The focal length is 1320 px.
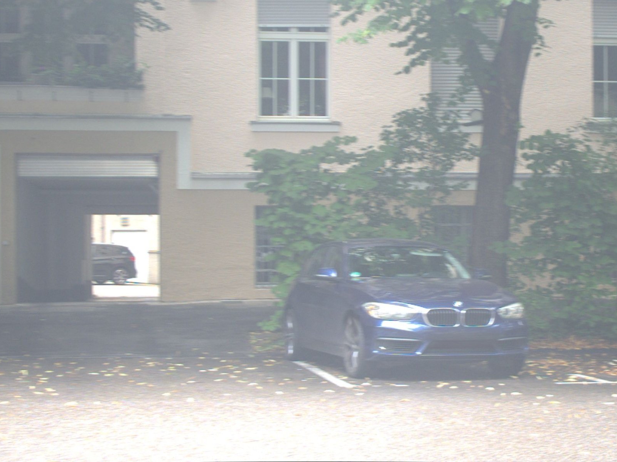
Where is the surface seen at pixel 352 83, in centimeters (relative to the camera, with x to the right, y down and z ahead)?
(78, -261, 2352)

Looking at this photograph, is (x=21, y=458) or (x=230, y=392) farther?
(x=230, y=392)

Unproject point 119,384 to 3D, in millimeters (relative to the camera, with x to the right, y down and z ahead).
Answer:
(-1795, 1445, 12544)

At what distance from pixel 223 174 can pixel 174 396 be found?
12068 mm

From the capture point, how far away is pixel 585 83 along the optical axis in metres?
24.0

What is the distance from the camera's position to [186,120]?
2307cm

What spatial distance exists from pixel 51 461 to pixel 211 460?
3.20 feet

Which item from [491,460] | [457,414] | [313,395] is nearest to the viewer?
[491,460]

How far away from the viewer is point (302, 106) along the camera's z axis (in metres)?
26.6

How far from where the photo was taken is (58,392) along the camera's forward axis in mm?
11729

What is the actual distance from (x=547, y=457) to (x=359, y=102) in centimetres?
1571

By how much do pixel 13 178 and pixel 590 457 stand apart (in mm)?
16186

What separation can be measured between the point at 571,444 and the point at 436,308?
3.91m

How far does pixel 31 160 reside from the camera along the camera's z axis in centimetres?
2300

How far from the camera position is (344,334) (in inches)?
537

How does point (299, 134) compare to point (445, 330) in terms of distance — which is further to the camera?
point (299, 134)

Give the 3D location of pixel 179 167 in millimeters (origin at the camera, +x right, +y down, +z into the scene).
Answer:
(-2250, -1105, 23031)

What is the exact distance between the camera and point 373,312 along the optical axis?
12.7 m

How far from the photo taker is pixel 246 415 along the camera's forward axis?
10013 millimetres

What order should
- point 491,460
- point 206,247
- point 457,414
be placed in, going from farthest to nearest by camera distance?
point 206,247
point 457,414
point 491,460

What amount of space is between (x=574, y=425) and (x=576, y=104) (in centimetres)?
1511

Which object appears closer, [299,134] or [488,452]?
[488,452]

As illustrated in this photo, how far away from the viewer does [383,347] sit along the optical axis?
1252 cm
